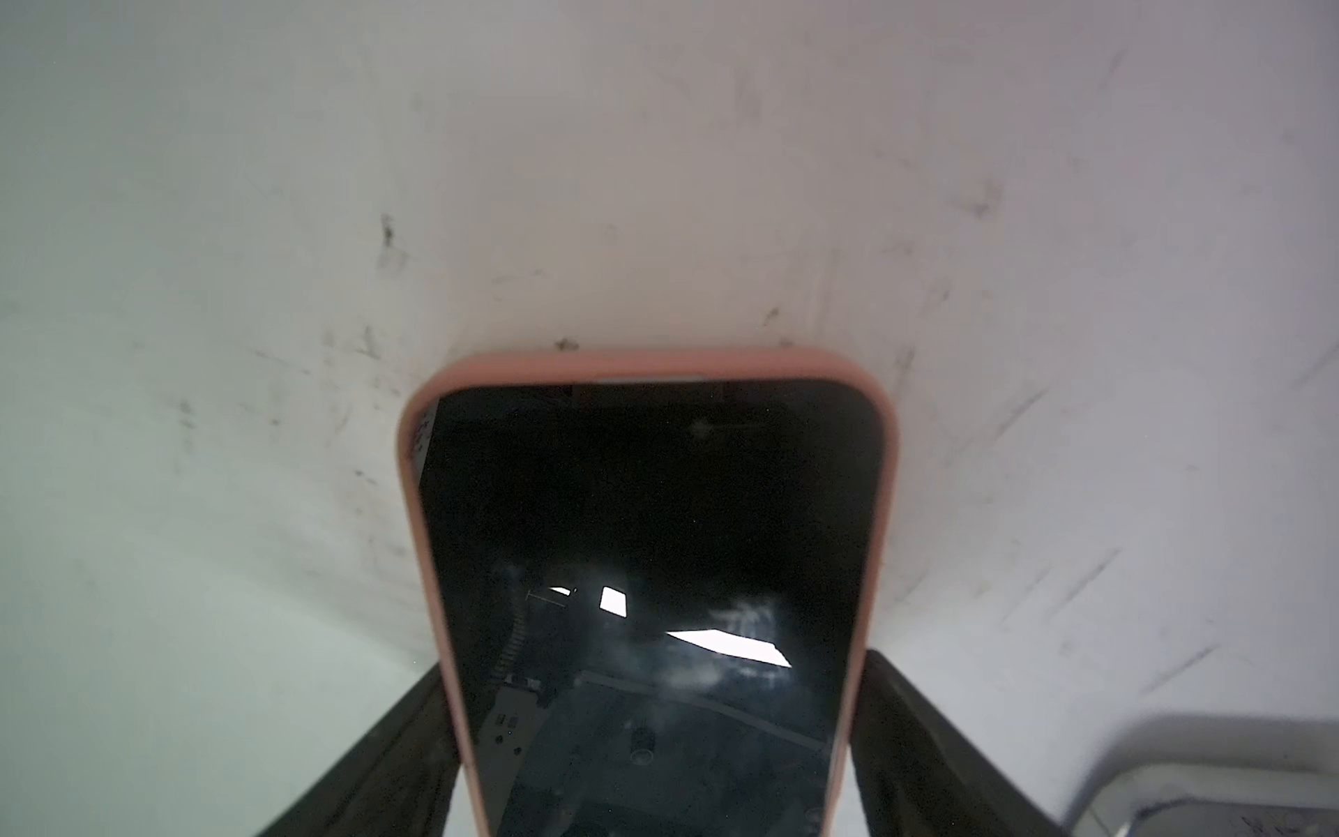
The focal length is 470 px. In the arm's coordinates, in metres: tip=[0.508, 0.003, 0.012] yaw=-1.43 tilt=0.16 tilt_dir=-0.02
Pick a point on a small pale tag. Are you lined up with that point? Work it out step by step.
Small pale tag: at (423, 435)
Going straight down, the gripper lands at: (661, 678)
Offset right in the picture ~ -0.034 m
Offset up in the picture ~ 0.053 m
Picture right, in the arm's axes = (cos(yaw), sin(yaw)) = (cos(-1.43), sin(-1.43)) = (0.140, -0.990)
Picture up, in the arm's axes = (-sin(yaw), cos(yaw)) = (0.990, 0.140)
Move = offset right * picture right + offset up * picture up = -0.034 * (0.140, -0.990) + 0.053 * (0.990, 0.140) = (0.048, 0.041) m
New position = tip + move = (0.508, 0.003) + (0.048, 0.041) = (0.556, 0.044) m
Length of the move = sqrt(0.048**2 + 0.041**2) = 0.063 m
Lined up (within 0.02 m)? 0.063 >= 0.02, so no
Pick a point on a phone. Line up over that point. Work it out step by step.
Phone: at (651, 506)
Going straight down, the gripper lands at: (661, 678)
Offset right in the picture ~ -0.002 m
Offset up in the picture ~ 0.042 m
Picture right, in the arm's axes = (cos(yaw), sin(yaw)) = (cos(-1.43), sin(-1.43)) = (0.140, -0.990)
Picture up, in the arm's axes = (-sin(yaw), cos(yaw)) = (0.990, 0.140)
Move = offset right * picture right + offset up * picture up = -0.002 * (0.140, -0.990) + 0.042 * (0.990, 0.140) = (0.041, 0.008) m
New position = tip + move = (0.508, 0.003) + (0.041, 0.008) = (0.549, 0.011) m
Length of the move = sqrt(0.041**2 + 0.008**2) = 0.042 m
Lined up already (within 0.02 m)? 0.042 >= 0.02, so no
